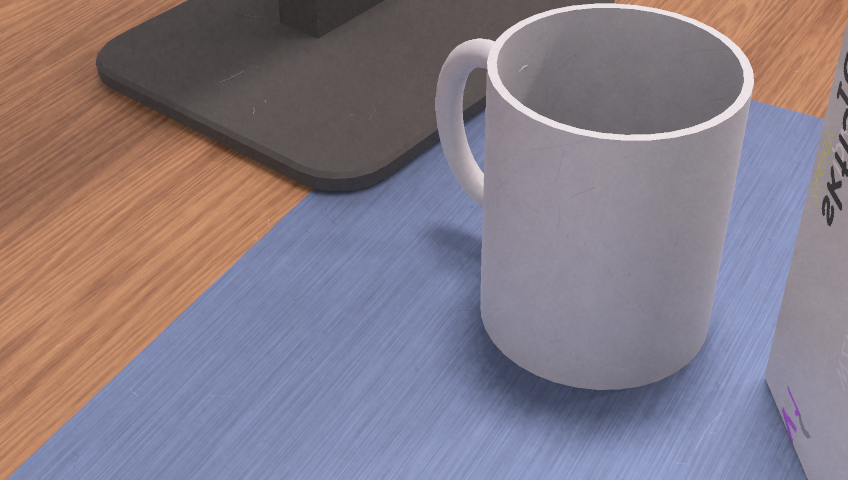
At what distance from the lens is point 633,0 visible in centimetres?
63.4

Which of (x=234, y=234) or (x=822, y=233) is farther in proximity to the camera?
(x=234, y=234)

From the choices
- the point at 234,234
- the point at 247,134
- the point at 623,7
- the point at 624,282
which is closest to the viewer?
the point at 624,282

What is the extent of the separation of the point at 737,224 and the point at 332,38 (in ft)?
0.70

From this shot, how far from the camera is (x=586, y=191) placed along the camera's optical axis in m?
0.37

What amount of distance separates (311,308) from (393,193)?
7.6 centimetres

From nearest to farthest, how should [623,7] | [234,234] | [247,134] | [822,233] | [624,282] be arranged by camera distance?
[822,233]
[624,282]
[623,7]
[234,234]
[247,134]

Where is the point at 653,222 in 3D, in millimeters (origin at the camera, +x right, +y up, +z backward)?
(70, 5, -374)

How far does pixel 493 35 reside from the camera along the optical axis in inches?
23.09

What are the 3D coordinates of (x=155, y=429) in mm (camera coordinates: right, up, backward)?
(-88, -62, -405)

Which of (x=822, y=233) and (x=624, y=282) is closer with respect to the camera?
(x=822, y=233)

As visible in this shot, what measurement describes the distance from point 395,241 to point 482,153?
70mm

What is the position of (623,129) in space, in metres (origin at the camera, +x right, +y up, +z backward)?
(0.072, 0.040, -0.445)

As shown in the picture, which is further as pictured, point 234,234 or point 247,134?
point 247,134

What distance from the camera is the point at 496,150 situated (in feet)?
1.27

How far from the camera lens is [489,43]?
0.42 m

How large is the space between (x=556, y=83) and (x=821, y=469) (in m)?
0.16

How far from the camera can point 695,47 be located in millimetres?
410

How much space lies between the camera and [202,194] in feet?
1.66

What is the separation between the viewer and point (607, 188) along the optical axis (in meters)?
0.37

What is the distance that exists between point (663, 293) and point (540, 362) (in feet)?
0.17

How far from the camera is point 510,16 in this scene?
1.971ft

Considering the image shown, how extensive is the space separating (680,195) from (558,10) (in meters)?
0.08
